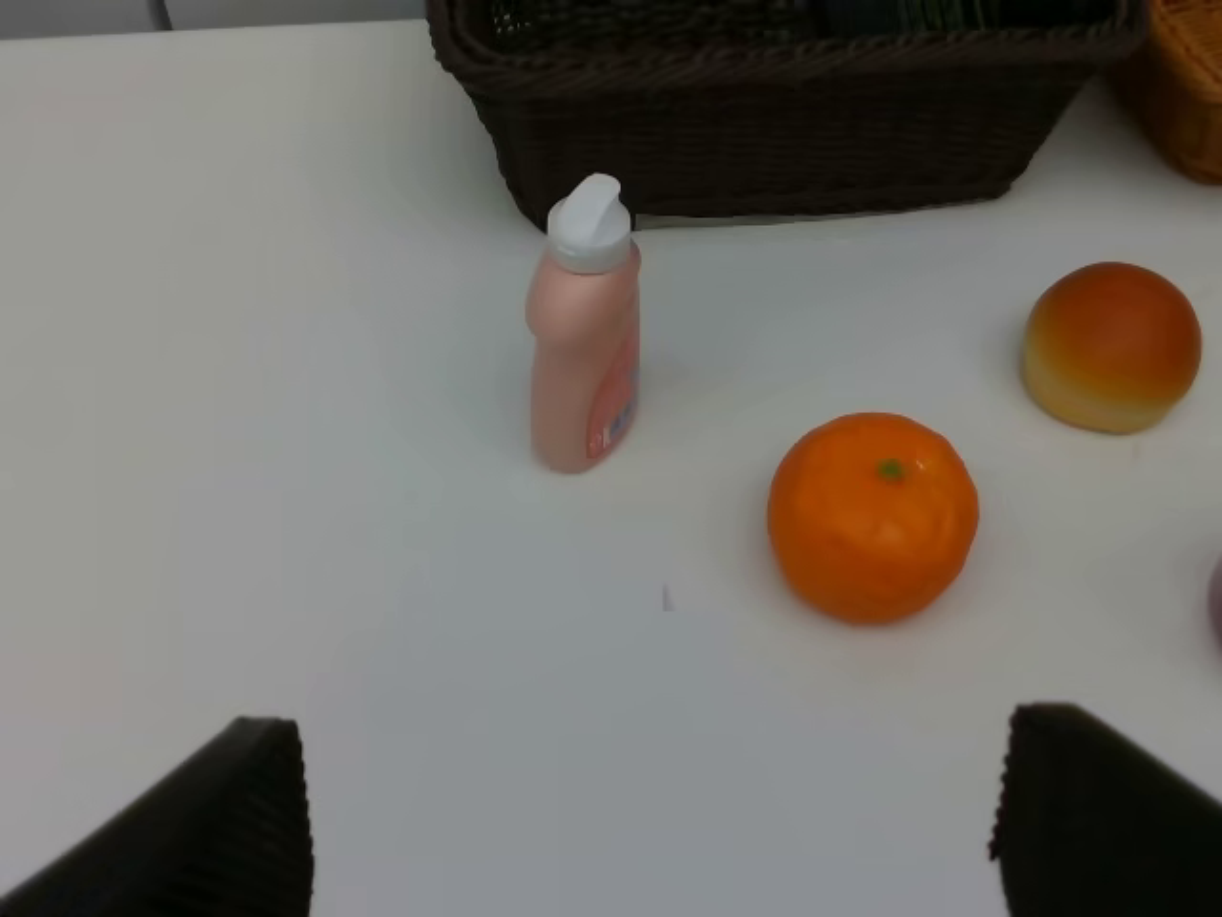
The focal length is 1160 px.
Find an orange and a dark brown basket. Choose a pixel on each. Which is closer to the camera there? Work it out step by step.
Orange: at (871, 501), depth: about 38.5 cm
Dark brown basket: at (718, 106), depth: about 47.4 cm
Compare the depths: 38.5 < 47.4
Closer: orange
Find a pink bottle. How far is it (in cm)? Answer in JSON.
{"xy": [583, 304], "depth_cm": 39.0}
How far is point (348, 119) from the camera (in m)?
0.573
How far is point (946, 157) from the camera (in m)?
0.515
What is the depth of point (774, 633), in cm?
41.2
